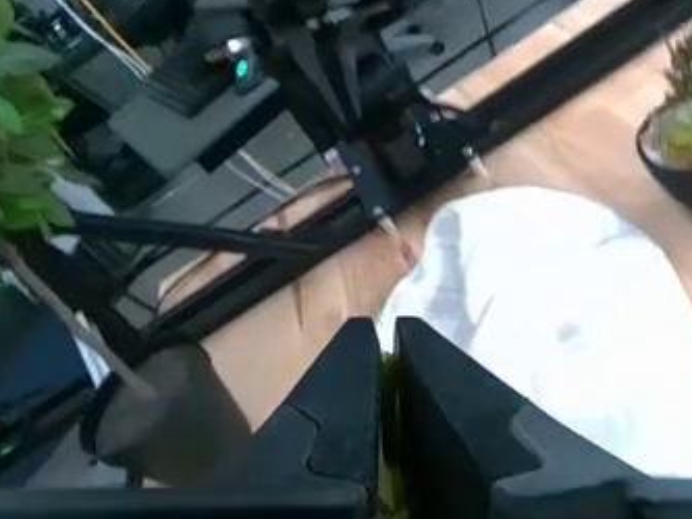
Who is nearer to the camera, the spot at pixel (576,416) or the spot at pixel (410,206)? Answer in a sentence.
Out of the spot at pixel (576,416) and the spot at pixel (410,206), closest to the camera is the spot at pixel (576,416).
nearer the camera? the spot at pixel (688,351) or the spot at pixel (609,32)
Answer in a sentence.
Of the spot at pixel (688,351) and the spot at pixel (609,32), the lower depth value goes to the spot at pixel (688,351).
Any idea how far the spot at pixel (48,148) is from the spot at pixel (256,42) in metres? Answer in a sentence.
A string stretched from the spot at pixel (48,148) to the spot at pixel (256,42) would measure 0.171 m.
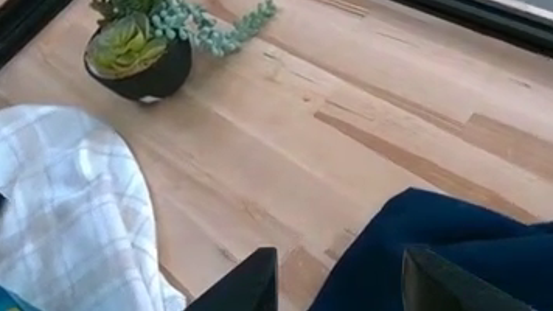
Who is nearer to the camera, the spot at pixel (154,160) or the spot at pixel (499,285)? Answer in a sentence.
Out of the spot at pixel (154,160) and the spot at pixel (499,285), closest to the camera is the spot at pixel (499,285).
nearer the camera? the spot at pixel (399,41) or the spot at pixel (466,151)
Answer in a sentence.
Of the spot at pixel (399,41) and the spot at pixel (466,151), the lower depth value goes to the spot at pixel (466,151).
Any idea how far the spot at pixel (302,87) is from the spot at pixel (399,41) in metres? Answer in a sentence.
A string stretched from the spot at pixel (302,87) to the spot at pixel (399,41) would measure 0.097 m.
